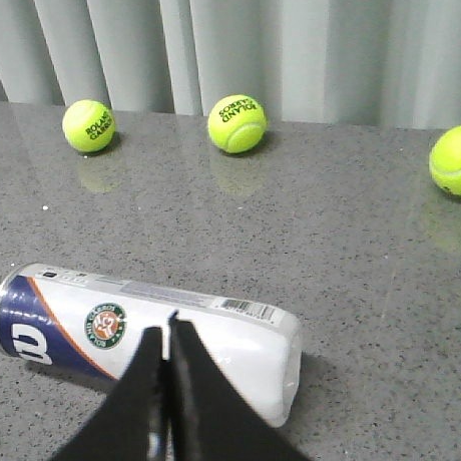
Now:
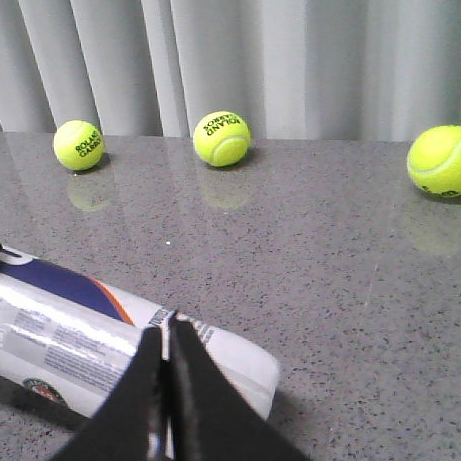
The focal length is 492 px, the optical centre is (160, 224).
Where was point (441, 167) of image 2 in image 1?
out of view
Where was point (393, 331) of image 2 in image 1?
[409, 347]
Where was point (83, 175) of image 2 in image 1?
[94, 157]
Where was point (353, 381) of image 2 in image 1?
[368, 402]
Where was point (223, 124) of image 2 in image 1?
[239, 110]
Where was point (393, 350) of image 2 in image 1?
[409, 367]
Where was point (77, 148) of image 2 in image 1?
[87, 131]
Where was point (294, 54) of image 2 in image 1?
[315, 35]
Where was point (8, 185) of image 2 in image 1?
[17, 166]
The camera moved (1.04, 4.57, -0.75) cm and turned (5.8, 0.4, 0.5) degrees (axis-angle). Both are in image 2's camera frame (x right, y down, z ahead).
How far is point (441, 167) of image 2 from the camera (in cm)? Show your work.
In image 1: out of view, so can't triangulate
Estimated depth ≈ 44.5 cm
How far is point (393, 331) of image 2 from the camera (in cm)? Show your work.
In image 1: (409, 347)
Lens distortion: small
Corrected for the turn = (409, 347) rotated by (-5.8, -0.4, -0.5) degrees = (414, 399)
Parallax in y = 399 - 331 = 68 px
Pixels from centre = 399 - 224 = 175 px
Depth = (focal length × move down - pixels from centre × move ahead) / parallax = (492 × 4.57 - 175 × (-0.75)) / 68 = (2248.44 - (-131.25)) / 68 = 2379.69 / 68 = 35.0 cm
